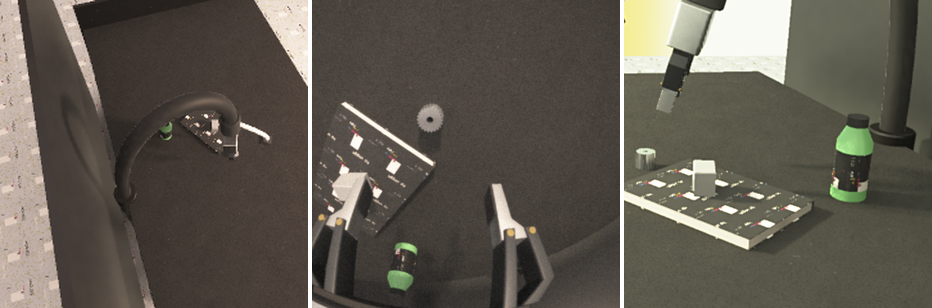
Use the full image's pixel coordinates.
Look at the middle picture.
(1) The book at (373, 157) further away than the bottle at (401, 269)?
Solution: No.
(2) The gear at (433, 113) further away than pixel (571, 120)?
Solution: No.
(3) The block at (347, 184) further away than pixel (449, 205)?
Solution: No.
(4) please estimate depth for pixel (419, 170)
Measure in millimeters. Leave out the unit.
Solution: 207
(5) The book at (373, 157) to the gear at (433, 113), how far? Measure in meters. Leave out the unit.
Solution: 0.100
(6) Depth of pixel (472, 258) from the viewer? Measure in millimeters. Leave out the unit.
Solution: 350
